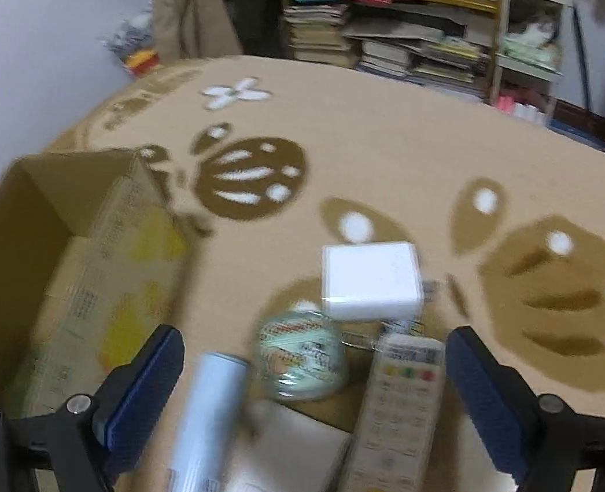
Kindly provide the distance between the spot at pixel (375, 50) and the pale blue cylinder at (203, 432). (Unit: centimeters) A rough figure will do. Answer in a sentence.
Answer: The distance separating the spot at pixel (375, 50) and the pale blue cylinder at (203, 432) is roughly 111 centimeters.
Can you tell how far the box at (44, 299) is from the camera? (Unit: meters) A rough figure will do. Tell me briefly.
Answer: The box at (44, 299) is at a depth of 0.26 meters.
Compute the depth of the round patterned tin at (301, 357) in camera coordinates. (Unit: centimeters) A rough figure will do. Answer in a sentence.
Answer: The estimated depth of the round patterned tin at (301, 357) from the camera is 21 centimeters.
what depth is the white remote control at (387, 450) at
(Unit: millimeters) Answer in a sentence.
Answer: Seen from the camera, the white remote control at (387, 450) lies at a depth of 173 millimeters.
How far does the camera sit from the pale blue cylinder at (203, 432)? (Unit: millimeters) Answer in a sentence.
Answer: The distance between the lens and the pale blue cylinder at (203, 432) is 184 millimeters.
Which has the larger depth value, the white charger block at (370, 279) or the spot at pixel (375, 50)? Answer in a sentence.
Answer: Seen from the camera, of the white charger block at (370, 279) and the spot at pixel (375, 50) the further one is the spot at pixel (375, 50).
